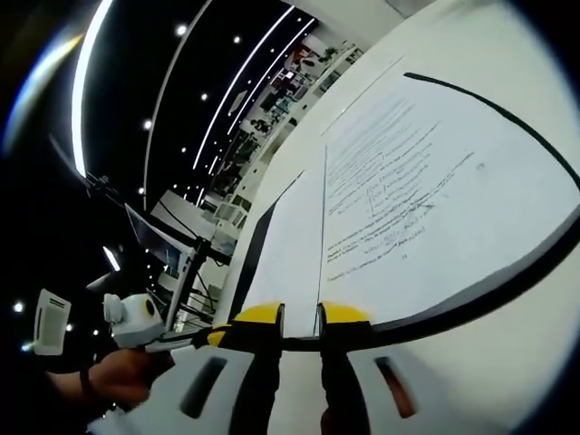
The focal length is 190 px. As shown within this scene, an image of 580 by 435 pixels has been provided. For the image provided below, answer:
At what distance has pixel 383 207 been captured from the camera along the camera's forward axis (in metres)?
0.13

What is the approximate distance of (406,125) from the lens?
0.14 metres

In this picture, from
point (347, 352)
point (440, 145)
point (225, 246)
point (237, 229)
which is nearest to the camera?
point (347, 352)

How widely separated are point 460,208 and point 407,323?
0.215 ft

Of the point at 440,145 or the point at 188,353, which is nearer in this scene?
the point at 440,145

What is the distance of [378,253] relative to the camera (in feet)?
0.37

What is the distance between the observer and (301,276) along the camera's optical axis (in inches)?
7.11

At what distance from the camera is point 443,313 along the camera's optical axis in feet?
0.21

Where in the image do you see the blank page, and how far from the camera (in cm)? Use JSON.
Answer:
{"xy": [290, 246], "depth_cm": 24.3}

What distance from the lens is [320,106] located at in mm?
679

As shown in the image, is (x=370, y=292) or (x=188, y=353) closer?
(x=370, y=292)

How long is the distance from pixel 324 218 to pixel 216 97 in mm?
5381

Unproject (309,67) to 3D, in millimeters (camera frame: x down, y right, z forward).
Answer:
(-3441, 270, 3257)

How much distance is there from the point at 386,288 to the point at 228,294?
16.54 inches

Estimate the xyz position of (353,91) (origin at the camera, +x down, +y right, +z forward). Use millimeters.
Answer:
(-327, 142, 388)

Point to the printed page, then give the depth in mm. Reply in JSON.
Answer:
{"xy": [426, 207], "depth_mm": 94}

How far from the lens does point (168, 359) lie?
14.6 centimetres

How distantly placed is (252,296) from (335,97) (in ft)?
2.04

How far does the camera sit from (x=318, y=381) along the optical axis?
102 millimetres
